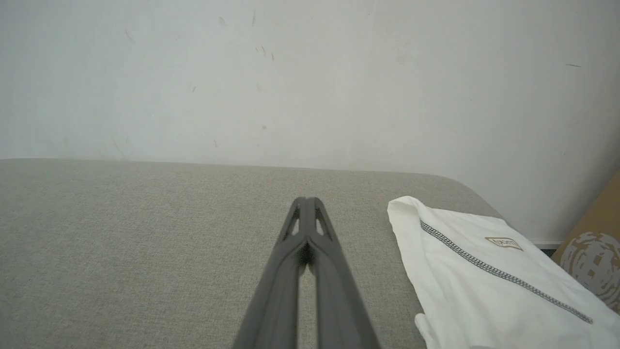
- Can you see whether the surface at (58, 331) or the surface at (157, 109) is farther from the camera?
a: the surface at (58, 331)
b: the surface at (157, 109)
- b
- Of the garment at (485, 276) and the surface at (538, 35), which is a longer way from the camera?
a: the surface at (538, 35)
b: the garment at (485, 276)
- a
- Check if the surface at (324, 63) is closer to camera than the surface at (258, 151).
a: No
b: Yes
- b
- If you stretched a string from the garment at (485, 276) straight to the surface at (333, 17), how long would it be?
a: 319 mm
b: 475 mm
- b
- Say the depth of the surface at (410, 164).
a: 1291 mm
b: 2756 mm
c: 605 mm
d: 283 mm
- c
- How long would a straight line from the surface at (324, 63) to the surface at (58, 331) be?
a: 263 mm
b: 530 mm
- b
